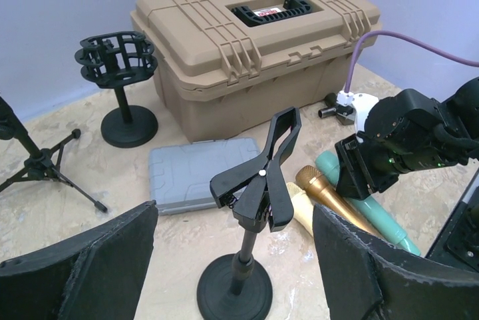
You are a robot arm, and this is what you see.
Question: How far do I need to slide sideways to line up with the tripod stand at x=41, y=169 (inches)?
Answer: left 12.5

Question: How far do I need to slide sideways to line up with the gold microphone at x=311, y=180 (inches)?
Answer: right 4.6

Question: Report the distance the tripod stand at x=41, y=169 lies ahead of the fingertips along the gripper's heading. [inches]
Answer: 8.1

